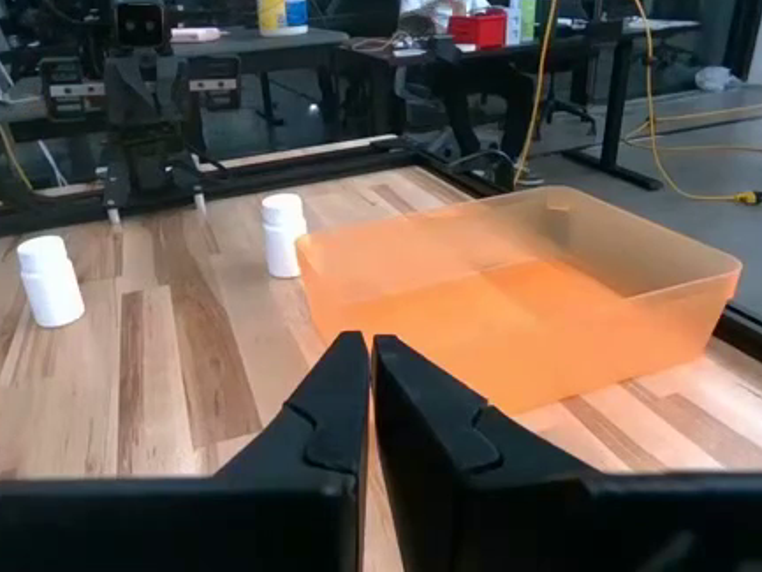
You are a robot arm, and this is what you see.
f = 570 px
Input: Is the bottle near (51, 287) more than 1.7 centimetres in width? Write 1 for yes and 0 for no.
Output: 1
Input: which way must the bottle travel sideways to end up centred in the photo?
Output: right
